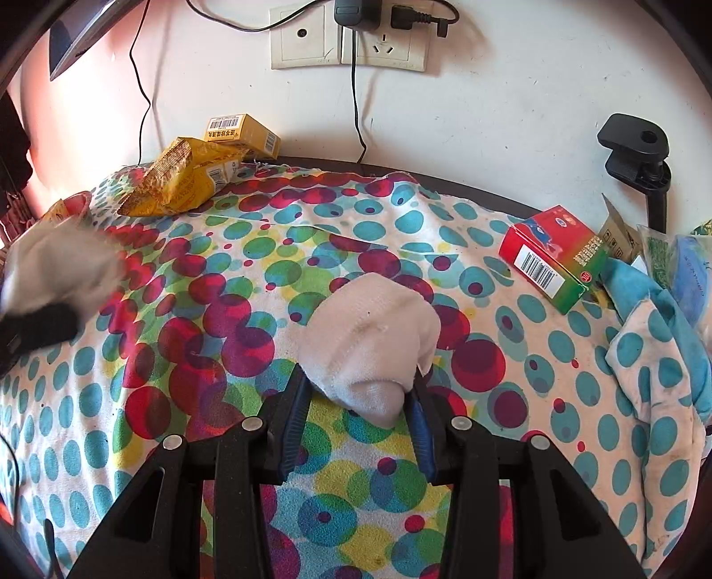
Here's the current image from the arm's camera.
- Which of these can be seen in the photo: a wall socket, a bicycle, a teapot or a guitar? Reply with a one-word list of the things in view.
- Socket
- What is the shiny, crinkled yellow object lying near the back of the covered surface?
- It is a yellow plastic packet.
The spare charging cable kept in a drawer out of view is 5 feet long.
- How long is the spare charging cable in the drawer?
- 5 feet
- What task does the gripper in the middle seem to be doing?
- Gripping a bundled white cloth item
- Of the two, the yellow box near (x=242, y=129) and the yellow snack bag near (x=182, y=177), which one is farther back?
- the yellow box
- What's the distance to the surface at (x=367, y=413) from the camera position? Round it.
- 9 cm
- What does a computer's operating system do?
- It manages the computer's hardware and lets other programs run.
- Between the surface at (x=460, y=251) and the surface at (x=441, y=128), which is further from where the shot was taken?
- the surface at (x=441, y=128)
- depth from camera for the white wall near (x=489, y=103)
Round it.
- 19 cm
